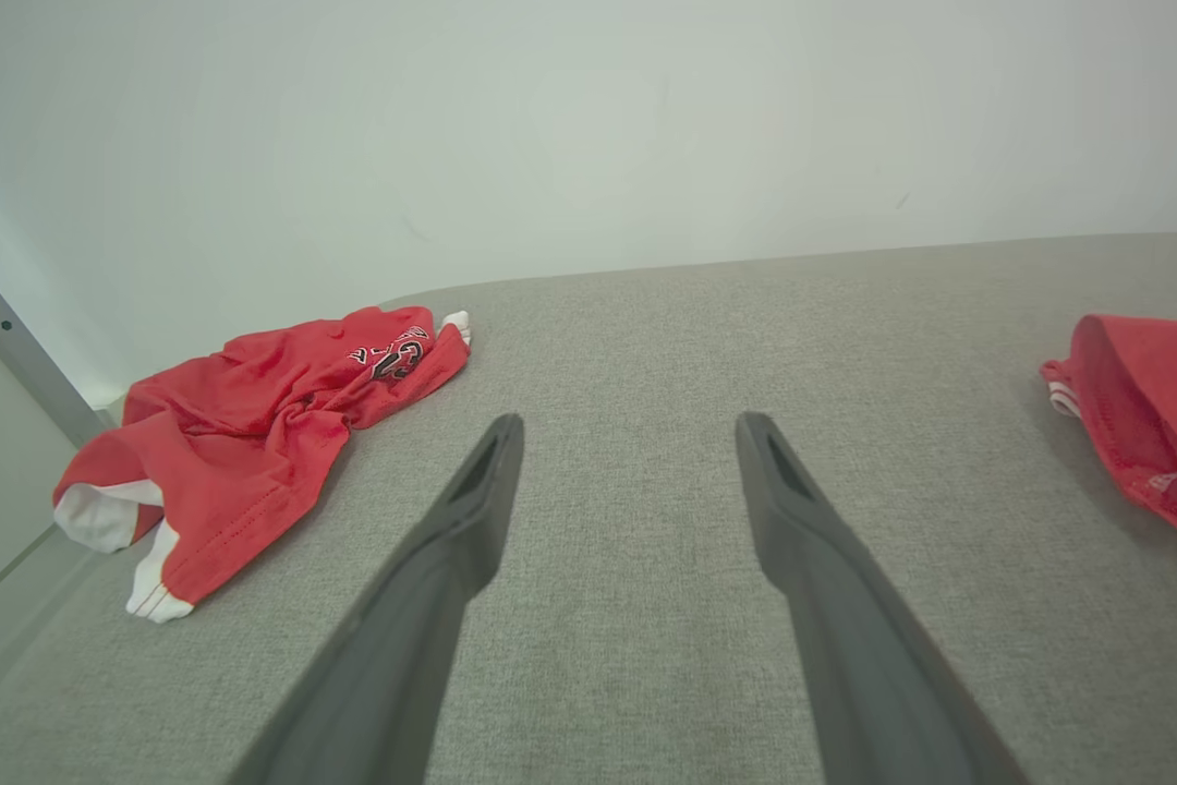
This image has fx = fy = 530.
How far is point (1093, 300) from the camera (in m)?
0.337
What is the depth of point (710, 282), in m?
0.428
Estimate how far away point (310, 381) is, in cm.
32.6
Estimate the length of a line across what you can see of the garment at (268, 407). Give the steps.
Real size: about 22.8 cm
Edge pixels: (100, 550), (381, 312)
Size in pixels = sqrt((381 - 100)^2 + (550 - 312)^2) = 368 px
